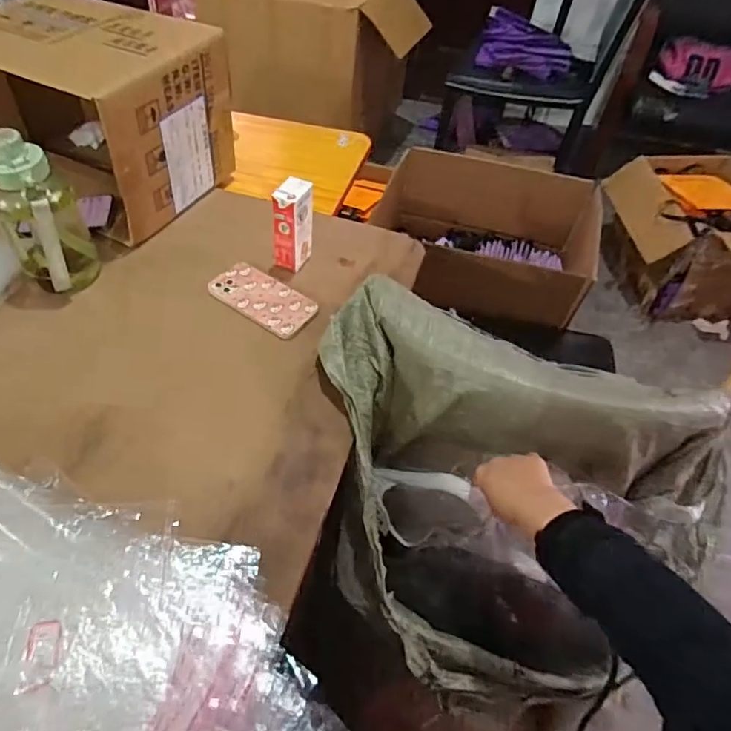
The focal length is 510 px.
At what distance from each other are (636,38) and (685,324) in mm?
928

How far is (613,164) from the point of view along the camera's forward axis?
192.7 cm

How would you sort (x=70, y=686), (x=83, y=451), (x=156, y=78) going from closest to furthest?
(x=70, y=686) → (x=83, y=451) → (x=156, y=78)

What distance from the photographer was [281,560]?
1.708 ft

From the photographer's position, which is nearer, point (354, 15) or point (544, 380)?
point (544, 380)

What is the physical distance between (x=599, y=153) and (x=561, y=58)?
0.373 m

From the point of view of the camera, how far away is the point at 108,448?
588mm

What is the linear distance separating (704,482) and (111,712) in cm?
69.4

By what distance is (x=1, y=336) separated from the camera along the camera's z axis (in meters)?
0.655

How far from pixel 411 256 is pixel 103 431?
52.3cm

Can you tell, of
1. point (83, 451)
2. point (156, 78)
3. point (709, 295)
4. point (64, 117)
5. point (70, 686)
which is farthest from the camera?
point (709, 295)

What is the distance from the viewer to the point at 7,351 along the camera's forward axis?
25.28 inches

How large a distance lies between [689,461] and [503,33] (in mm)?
1649

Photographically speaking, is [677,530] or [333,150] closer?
[677,530]

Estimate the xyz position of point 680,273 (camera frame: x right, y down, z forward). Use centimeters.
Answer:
(83.9, -24.9, 150.9)

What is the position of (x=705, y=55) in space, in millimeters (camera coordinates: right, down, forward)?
(1030, -961, 1727)

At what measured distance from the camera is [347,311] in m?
0.709

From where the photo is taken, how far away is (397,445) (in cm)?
73.7

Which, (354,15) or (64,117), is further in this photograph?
(354,15)

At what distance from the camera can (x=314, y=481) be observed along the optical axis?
58.4cm

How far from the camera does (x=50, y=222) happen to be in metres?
0.614

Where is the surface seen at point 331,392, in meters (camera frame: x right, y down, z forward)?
(-0.050, 0.035, 0.663)

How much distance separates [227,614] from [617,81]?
2022mm
